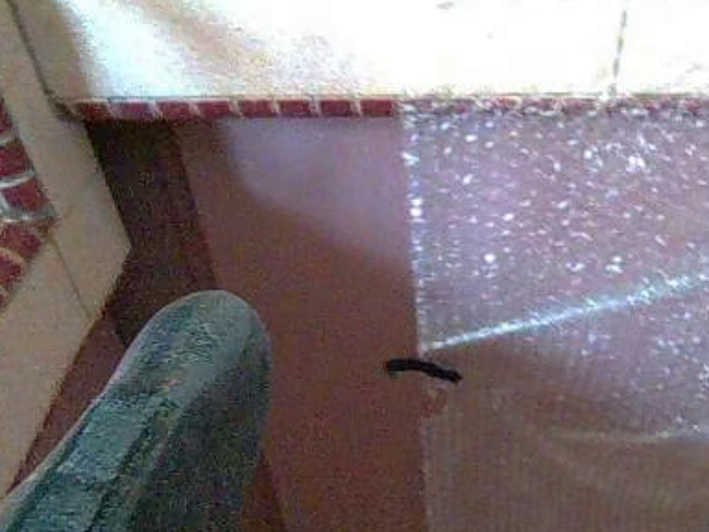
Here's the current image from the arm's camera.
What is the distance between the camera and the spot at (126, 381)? 8.0 cm
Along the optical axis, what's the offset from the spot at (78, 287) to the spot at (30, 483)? -35.6 cm
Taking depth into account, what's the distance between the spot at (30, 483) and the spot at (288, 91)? 32.2 cm
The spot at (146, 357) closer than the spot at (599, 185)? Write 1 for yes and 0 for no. 1
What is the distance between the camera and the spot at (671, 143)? 35.2 cm
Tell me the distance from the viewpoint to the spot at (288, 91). 37.3 cm
